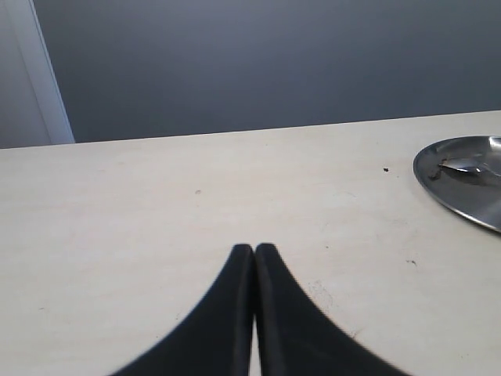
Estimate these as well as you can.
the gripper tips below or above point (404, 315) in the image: above
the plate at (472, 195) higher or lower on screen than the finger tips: higher
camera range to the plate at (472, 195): 41 centimeters
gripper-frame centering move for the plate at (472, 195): right by 23 centimeters, then down by 10 centimeters
